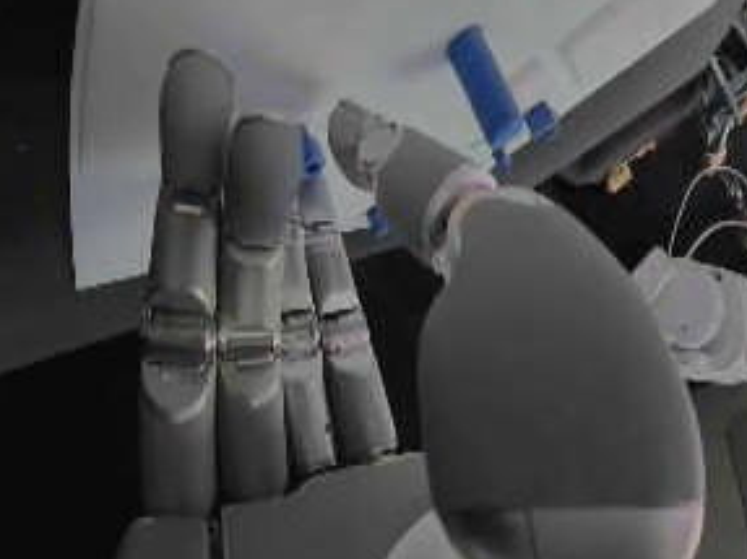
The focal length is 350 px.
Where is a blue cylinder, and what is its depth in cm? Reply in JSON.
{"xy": [488, 94], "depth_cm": 12.3}
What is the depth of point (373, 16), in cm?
10.7
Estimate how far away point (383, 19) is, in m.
0.11
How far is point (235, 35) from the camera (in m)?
0.09
